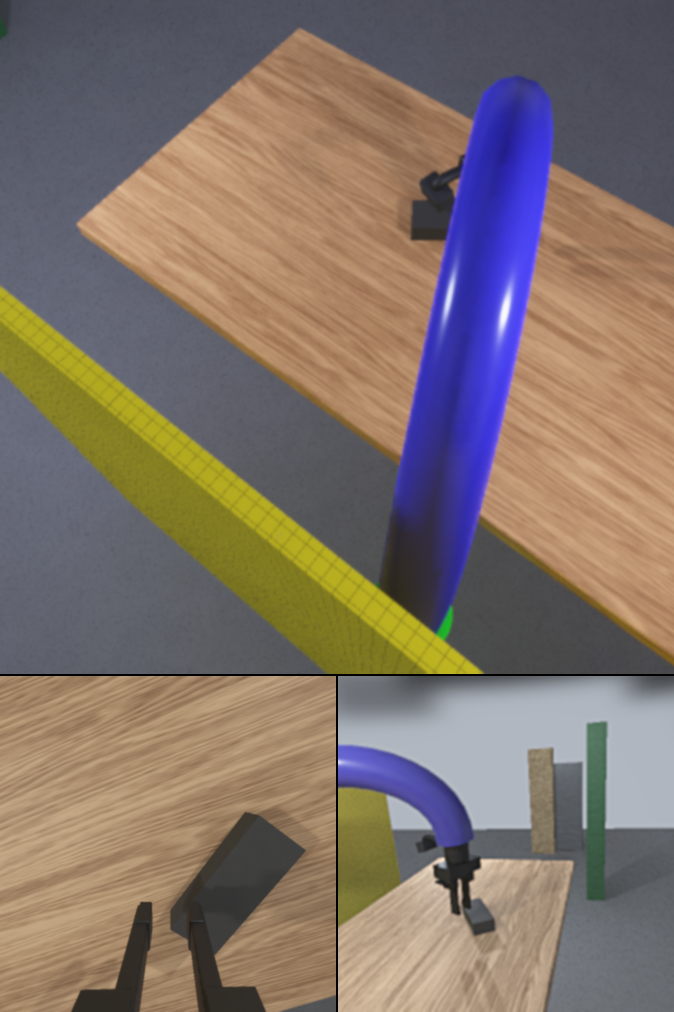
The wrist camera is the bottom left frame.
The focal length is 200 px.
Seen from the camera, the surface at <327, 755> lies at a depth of 154 mm.
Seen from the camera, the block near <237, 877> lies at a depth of 151 mm.
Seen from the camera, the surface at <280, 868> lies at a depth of 148 mm.
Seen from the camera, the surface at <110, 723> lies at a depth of 153 mm.
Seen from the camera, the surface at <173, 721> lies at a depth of 151 mm.
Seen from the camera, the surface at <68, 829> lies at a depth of 174 mm.
